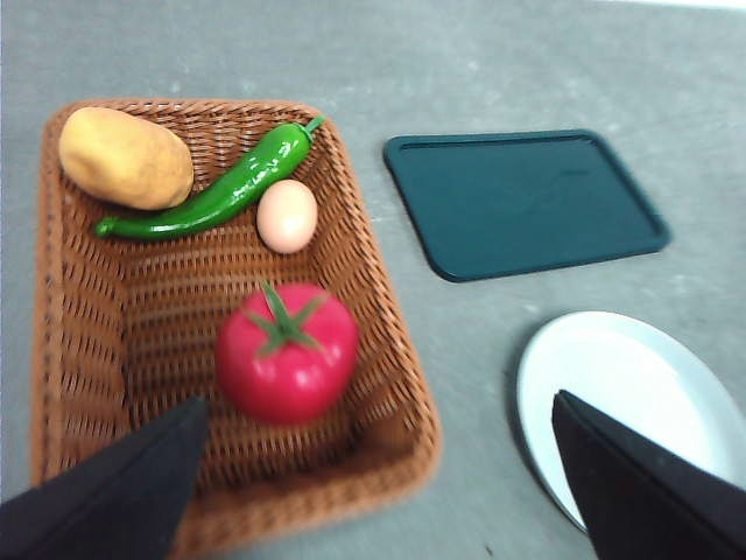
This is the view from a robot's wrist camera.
Input: If an object at the centre and the brown wicker basket at pixel (128, 314) were listed from left to right, would the brown wicker basket at pixel (128, 314) be listed before or after the centre object?
Output: before
Input: Scanning this photo from bottom to top, which of the green pepper at pixel (281, 151) or the tomato at pixel (286, 349) do you reach last?
Output: the green pepper
